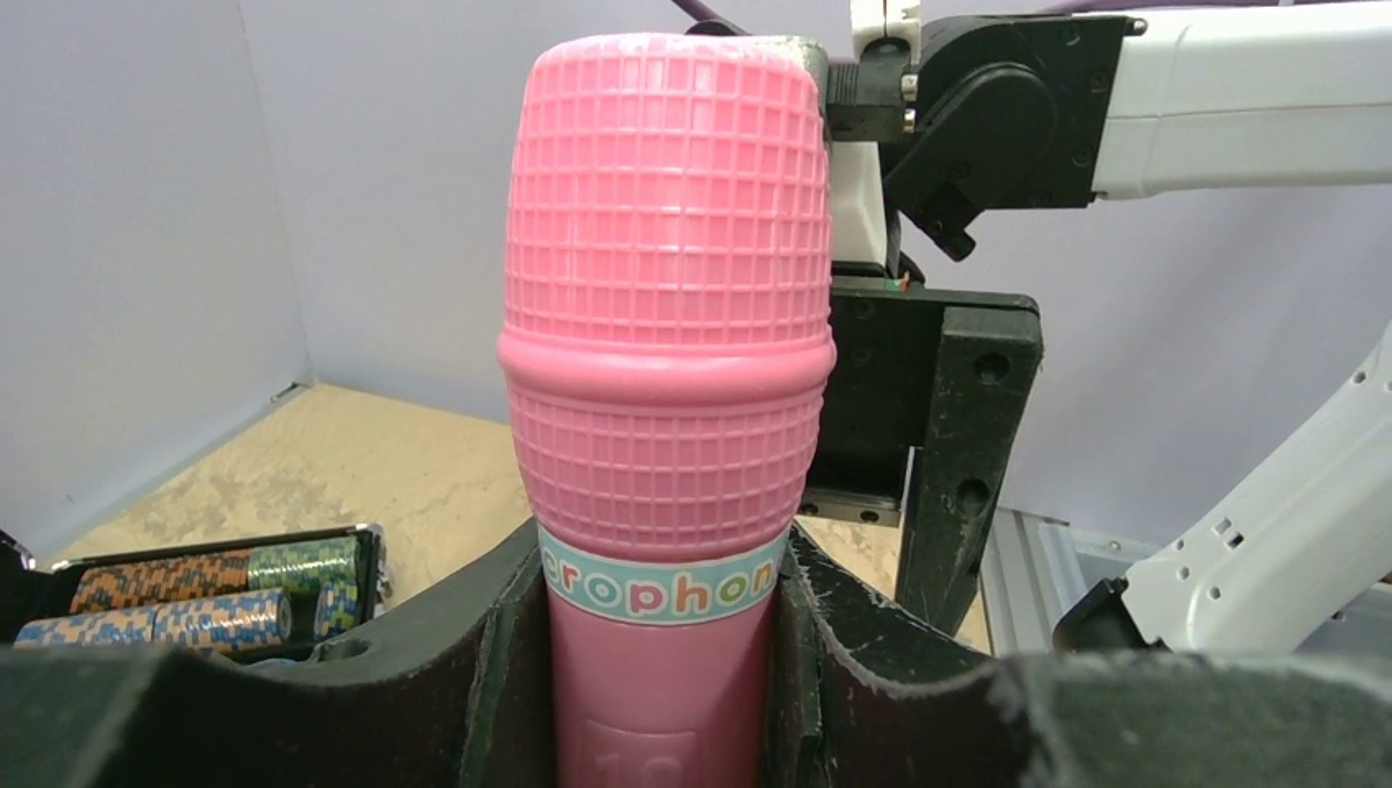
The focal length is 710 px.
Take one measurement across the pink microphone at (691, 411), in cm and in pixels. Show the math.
Physical size ≈ 3.7 cm
Edges: (511, 411), (818, 411)
Size in the image = 818 − 511 = 307 px
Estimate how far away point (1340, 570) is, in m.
0.298
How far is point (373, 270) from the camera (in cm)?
72.7
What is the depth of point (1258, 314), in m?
0.556
